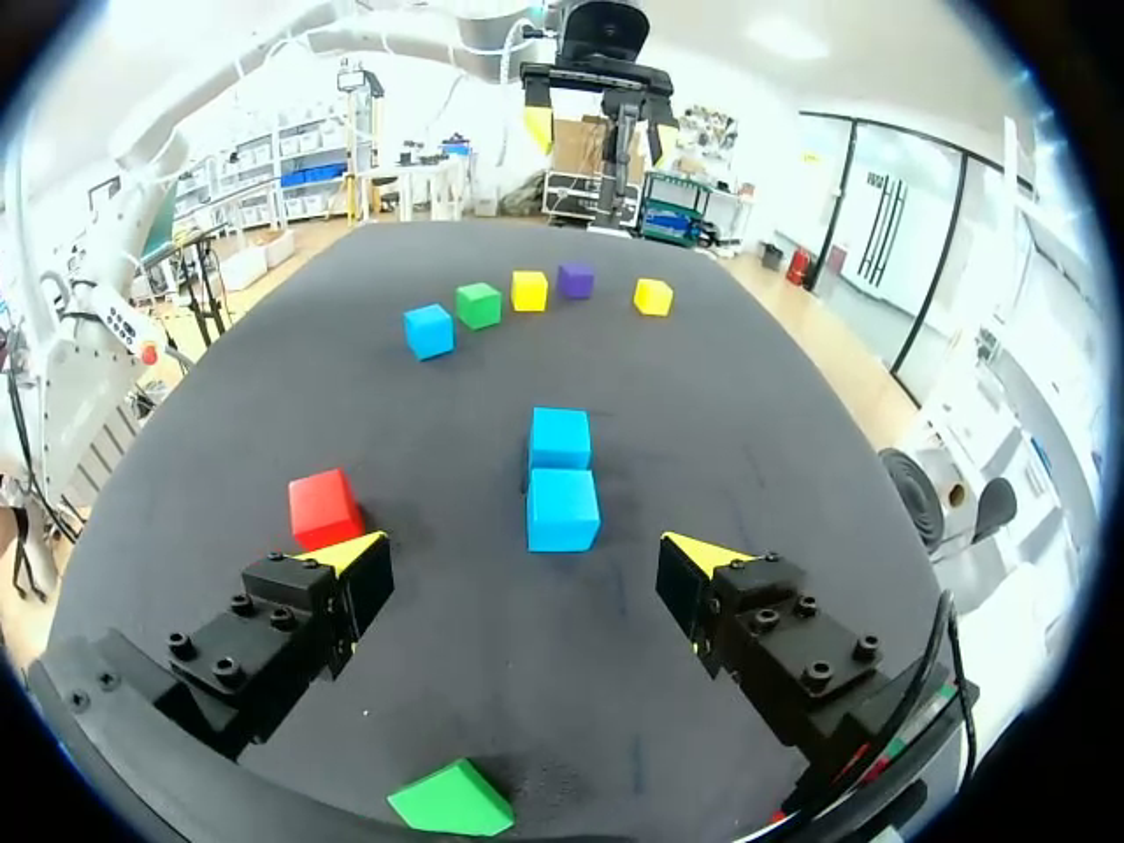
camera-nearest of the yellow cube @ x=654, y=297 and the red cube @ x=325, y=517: red cube
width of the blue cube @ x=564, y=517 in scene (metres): 0.031
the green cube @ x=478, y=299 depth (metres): 0.307
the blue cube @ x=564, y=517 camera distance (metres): 0.157
